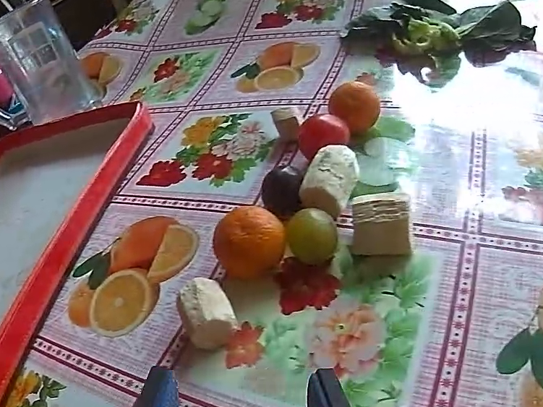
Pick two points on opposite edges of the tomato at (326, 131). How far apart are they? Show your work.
True size ≈ 3.3 cm
Endpoints: (297, 145), (345, 123)
Apparent size = √((345 − 297)² + (145 − 123)²) = 53 px
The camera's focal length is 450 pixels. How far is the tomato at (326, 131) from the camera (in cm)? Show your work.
Depth = focal length × true size ÷ apparent size = 450 × 3.3 ÷ 53 = 28.0 cm
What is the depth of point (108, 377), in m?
0.216
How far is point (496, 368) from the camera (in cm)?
15.9
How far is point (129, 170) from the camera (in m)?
0.348
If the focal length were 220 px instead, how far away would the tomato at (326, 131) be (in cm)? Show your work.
Depth = focal length × true size ÷ apparent size = 220 × 3.3 ÷ 53 = 13.7 cm
